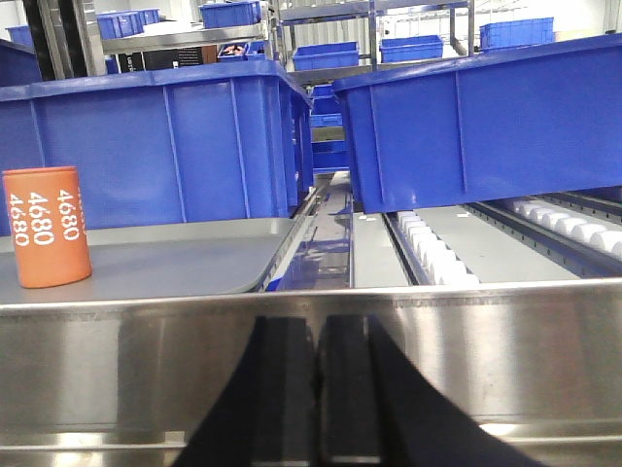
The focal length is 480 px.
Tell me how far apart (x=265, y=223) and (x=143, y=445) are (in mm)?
273

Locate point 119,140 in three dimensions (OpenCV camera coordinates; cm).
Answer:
(-19.6, -7.9, 49.5)

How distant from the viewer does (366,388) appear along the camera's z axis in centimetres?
8.6

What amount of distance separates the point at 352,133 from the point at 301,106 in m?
0.117

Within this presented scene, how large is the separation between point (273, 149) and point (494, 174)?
276 millimetres

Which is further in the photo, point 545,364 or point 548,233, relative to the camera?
point 548,233

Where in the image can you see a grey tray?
(185, 263)

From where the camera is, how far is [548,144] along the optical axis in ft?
1.876

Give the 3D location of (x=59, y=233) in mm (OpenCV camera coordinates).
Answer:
(-179, 11, 347)

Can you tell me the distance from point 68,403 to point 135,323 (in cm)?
5.5

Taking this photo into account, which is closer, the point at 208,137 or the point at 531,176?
the point at 208,137

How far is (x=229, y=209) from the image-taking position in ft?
1.649

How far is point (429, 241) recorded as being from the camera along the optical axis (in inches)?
15.91

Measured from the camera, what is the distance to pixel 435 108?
0.588m

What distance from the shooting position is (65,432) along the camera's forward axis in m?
0.242

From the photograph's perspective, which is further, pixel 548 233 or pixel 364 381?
pixel 548 233

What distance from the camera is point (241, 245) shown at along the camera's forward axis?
1.435ft

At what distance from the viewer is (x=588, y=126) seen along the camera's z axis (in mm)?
561
